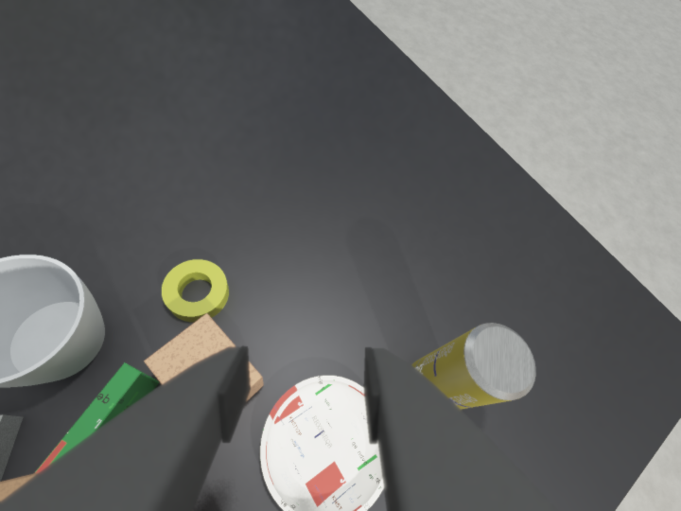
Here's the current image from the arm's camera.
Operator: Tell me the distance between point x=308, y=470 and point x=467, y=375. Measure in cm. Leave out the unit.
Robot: 16.9
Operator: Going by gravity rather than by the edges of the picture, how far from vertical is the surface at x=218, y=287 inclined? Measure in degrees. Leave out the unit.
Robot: 90
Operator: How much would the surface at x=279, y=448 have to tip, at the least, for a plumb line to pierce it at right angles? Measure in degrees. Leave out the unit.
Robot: 29
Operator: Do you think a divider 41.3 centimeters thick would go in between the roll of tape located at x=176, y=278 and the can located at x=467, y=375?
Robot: nope
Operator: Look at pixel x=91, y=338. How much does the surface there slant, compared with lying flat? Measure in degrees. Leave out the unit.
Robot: 80
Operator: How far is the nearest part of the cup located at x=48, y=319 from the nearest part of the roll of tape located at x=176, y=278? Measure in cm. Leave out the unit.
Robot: 5.1
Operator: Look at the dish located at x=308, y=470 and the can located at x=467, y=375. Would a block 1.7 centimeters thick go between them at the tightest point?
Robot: yep
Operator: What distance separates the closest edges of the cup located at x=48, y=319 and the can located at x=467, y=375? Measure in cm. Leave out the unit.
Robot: 27.8
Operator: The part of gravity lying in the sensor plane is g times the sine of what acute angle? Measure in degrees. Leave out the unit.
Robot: 29
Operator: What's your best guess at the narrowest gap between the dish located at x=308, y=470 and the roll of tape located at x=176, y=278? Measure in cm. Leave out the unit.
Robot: 10.6
